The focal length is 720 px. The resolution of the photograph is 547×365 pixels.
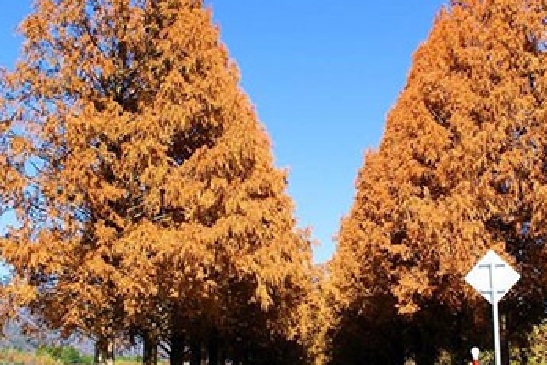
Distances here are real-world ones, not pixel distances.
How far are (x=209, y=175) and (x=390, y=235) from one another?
29.3 ft

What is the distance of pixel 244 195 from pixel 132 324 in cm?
507

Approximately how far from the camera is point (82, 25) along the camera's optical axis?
19723 mm

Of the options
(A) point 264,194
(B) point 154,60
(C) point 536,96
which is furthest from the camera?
(A) point 264,194

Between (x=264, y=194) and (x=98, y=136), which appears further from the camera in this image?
(x=264, y=194)

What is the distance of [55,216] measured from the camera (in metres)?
18.0

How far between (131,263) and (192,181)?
2.62 m

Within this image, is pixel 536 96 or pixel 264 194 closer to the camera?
pixel 536 96

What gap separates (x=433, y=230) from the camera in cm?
1796

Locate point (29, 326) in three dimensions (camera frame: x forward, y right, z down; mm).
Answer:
(19236, -6225, 3670)

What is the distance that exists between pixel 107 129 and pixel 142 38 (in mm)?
3110

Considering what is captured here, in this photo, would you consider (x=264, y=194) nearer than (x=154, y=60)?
No

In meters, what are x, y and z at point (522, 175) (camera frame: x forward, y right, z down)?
(16.40, 5.81, -0.16)

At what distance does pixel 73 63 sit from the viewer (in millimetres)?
19079

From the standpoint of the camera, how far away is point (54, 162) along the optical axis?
1859 centimetres

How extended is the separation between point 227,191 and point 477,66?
7.53 m

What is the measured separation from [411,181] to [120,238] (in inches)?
371

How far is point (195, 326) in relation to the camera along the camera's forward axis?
90.2ft

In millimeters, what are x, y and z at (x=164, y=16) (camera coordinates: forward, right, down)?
(20578, -3077, -4698)

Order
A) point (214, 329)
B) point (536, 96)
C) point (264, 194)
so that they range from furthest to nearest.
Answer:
1. point (214, 329)
2. point (264, 194)
3. point (536, 96)

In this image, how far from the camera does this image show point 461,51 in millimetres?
20977

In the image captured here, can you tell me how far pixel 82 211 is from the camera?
19071mm

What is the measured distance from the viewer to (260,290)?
63.7 ft
